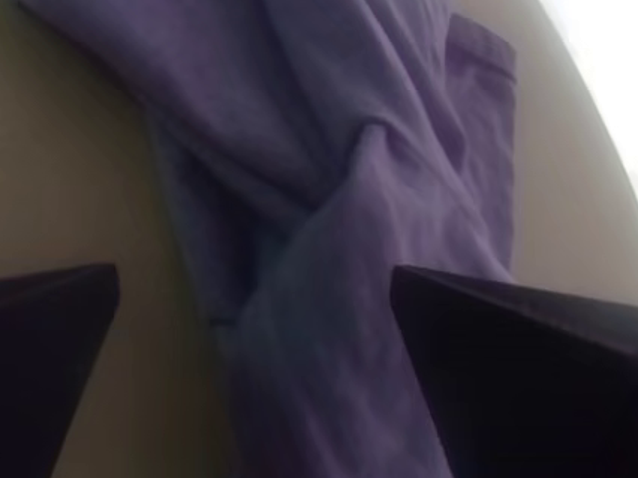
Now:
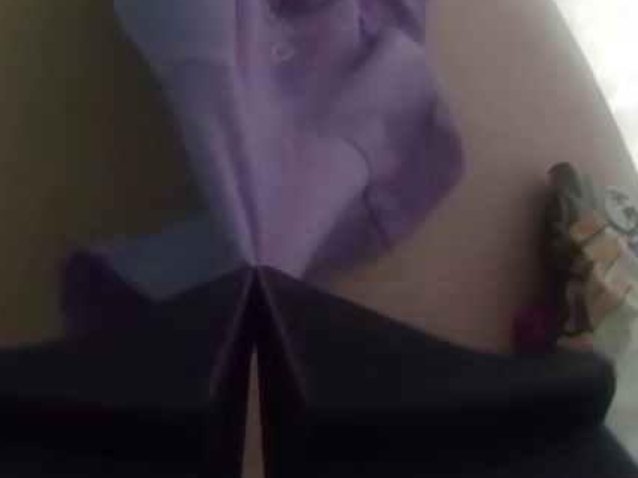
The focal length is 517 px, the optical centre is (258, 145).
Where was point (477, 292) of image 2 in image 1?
out of view
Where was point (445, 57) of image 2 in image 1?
hidden
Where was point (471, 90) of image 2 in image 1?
hidden
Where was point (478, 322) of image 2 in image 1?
out of view
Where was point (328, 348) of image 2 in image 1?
on the gripper
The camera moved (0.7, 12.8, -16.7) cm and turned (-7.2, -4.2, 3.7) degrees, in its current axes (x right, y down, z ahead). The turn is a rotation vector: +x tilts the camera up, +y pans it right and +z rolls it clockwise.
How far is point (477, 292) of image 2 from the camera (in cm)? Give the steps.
Same point in image 1: out of view, so can't triangulate
Depth by eye ≈ 33.3 cm
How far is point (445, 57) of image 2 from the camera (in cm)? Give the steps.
Same point in image 1: hidden, so can't triangulate
Depth by eye ≈ 38.8 cm
